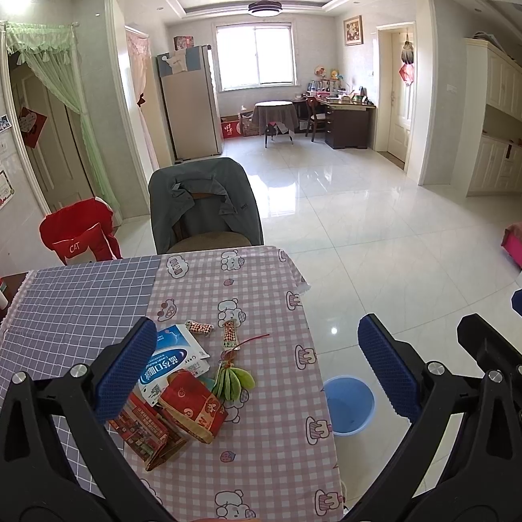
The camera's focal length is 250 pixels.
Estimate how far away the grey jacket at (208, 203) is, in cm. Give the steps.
Actual span ≈ 53.3 cm
Edges: (150, 209), (255, 200)
Span in pixels = √((255 − 150)² + (209 − 200)²) = 105 px
Distance = focal length × actual span ÷ span in pixels = 250 × 53.3 ÷ 105 = 126.9 cm
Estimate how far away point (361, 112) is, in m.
3.177
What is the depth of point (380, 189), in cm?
244.6
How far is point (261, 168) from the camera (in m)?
3.083
